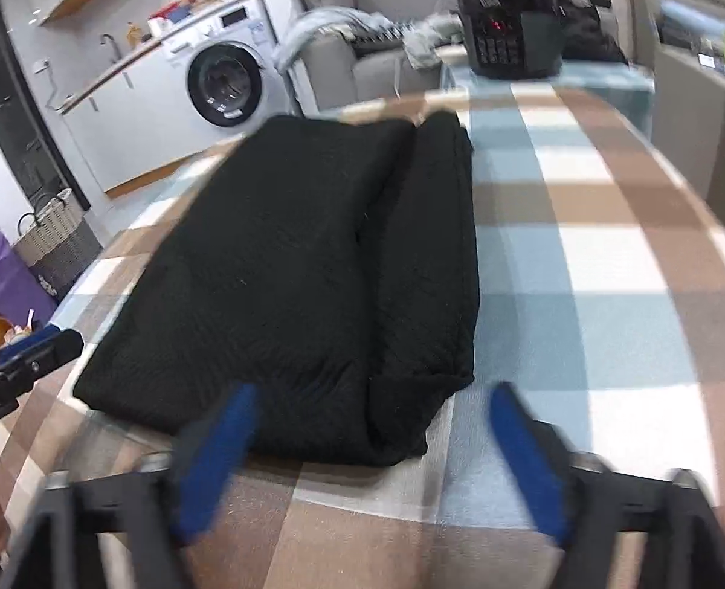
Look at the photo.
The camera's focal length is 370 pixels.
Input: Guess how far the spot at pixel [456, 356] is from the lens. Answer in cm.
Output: I'd estimate 15.6 cm.
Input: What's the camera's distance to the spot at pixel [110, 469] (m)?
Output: Estimated at 0.171 m.
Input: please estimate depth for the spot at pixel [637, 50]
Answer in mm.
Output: 1511 mm, roughly.
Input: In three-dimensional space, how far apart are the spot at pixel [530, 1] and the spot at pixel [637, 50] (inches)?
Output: I get 72.2 in.
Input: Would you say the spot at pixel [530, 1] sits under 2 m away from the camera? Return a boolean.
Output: True
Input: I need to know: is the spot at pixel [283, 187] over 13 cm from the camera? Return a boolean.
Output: True
